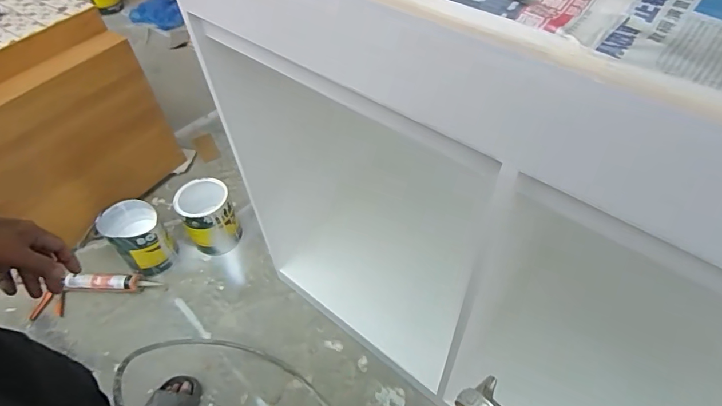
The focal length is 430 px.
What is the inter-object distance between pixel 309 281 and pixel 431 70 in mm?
923

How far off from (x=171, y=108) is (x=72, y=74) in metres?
0.96

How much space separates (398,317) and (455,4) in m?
0.91

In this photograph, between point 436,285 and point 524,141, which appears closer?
point 524,141

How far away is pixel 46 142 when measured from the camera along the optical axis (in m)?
1.26

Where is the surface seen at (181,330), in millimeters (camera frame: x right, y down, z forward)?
(-522, 372, 1262)

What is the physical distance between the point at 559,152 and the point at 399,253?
2.662 ft

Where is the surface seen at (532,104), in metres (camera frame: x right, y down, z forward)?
(0.159, -0.091, 0.401)

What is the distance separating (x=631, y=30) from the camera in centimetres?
37.8

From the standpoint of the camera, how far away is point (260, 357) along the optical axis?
1.22m

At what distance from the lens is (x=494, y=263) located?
43.88 inches

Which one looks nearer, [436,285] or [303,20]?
[303,20]

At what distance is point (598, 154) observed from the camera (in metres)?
0.39

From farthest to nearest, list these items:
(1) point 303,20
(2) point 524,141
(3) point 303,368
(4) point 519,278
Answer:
(3) point 303,368
(4) point 519,278
(1) point 303,20
(2) point 524,141

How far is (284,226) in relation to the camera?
1.23 metres

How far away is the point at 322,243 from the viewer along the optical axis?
1249mm

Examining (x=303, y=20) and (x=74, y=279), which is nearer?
(x=303, y=20)

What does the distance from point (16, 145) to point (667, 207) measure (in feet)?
4.91

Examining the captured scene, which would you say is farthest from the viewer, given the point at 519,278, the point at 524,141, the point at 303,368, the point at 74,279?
the point at 74,279

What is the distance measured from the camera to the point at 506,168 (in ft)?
1.52

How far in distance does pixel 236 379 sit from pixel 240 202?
62.1 cm

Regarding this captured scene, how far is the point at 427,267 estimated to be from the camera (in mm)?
1177

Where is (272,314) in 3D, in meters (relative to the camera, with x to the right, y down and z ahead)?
(-0.265, 0.333, 1.291)
